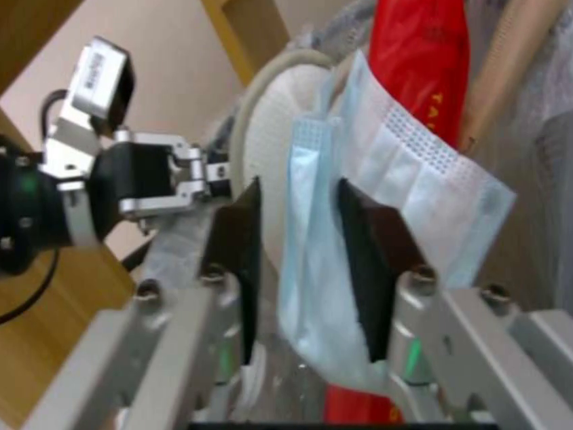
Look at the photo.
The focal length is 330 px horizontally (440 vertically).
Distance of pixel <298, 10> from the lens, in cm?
91.3
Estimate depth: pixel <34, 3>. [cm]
56.8
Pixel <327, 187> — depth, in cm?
13.3
